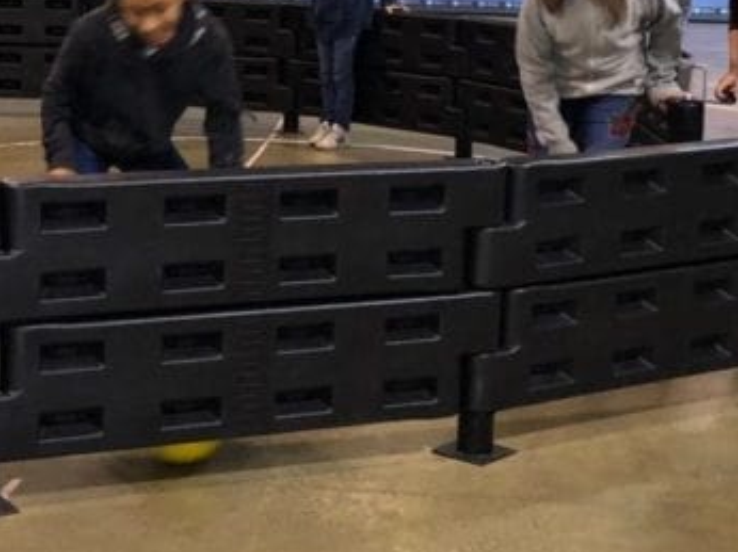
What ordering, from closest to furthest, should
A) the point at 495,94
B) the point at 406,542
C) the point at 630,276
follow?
the point at 406,542 < the point at 630,276 < the point at 495,94

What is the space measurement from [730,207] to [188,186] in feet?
5.82

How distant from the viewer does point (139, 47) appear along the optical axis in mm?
4561

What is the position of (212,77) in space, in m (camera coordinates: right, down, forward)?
(-0.46, -0.58, 4.62)

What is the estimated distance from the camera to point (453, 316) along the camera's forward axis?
4519 mm

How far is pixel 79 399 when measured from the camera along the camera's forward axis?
4128 millimetres

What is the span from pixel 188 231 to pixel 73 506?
0.79 m

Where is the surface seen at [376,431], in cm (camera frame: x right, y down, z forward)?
(2, 48, 490)

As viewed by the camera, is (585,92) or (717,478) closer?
(717,478)

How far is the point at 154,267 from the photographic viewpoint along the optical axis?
4142mm

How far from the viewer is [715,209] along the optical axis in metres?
4.88

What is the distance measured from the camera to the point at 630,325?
479 cm

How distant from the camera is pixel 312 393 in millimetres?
4400

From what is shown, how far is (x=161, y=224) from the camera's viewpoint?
4.13 m

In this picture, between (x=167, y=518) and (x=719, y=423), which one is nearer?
(x=167, y=518)

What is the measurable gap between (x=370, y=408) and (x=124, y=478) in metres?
0.71

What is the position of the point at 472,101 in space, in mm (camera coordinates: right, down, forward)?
(648, -1095, 9899)

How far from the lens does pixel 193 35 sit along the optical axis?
4.58 m

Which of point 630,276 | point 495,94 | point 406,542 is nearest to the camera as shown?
point 406,542

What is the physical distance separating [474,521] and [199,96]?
1531 millimetres

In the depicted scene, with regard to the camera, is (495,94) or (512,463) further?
(495,94)

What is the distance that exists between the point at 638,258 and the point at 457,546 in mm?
1195

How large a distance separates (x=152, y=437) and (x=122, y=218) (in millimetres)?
591
